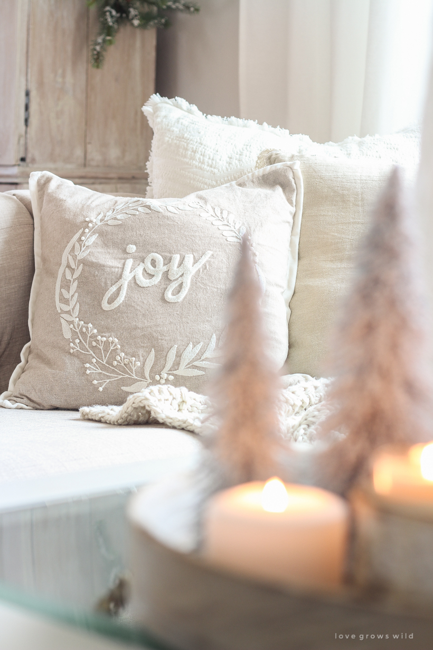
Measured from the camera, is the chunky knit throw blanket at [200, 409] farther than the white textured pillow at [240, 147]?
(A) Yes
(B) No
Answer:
B
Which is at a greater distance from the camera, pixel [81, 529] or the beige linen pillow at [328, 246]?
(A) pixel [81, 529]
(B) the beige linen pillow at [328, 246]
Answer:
B
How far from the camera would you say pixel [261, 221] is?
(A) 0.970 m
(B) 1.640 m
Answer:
B
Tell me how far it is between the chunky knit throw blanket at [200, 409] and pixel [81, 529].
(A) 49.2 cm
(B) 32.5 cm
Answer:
A
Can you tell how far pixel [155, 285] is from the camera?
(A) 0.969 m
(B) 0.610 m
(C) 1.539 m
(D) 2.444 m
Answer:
C
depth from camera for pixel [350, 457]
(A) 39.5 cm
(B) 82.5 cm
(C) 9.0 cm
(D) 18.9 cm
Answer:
B
